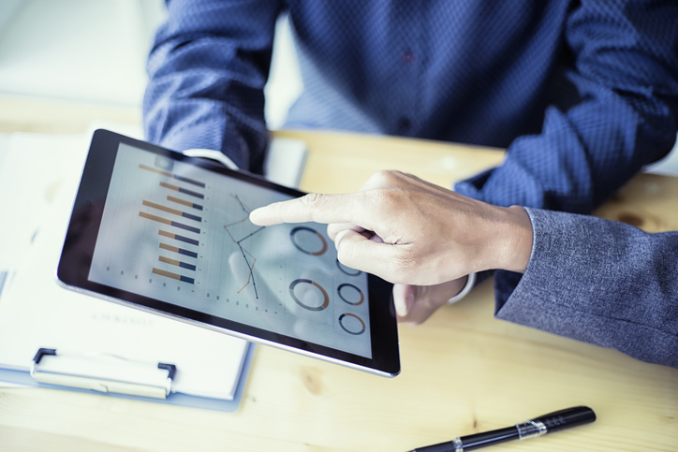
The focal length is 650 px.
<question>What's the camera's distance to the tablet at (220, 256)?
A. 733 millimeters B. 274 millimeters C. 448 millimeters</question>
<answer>C</answer>
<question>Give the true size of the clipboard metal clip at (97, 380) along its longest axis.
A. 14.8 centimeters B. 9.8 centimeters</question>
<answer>B</answer>
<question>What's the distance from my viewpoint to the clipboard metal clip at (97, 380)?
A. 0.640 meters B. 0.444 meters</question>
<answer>B</answer>
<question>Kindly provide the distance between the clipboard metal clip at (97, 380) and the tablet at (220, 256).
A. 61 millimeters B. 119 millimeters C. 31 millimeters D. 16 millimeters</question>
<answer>B</answer>
